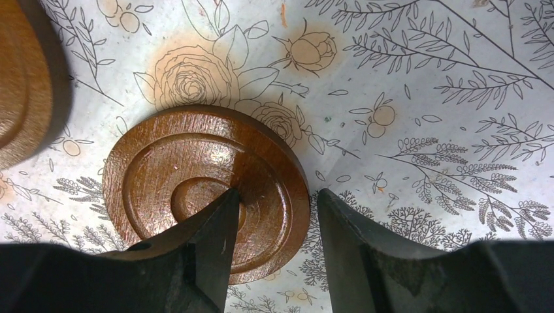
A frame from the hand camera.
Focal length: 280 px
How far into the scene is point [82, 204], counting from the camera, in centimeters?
~16.4 cm.
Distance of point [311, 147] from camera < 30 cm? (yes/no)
Yes.
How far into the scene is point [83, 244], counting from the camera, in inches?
~7.0 in.
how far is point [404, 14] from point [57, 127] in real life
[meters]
~0.168 m.
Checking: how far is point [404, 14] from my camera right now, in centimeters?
~11.2 cm.
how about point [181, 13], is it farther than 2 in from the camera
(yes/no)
Yes.
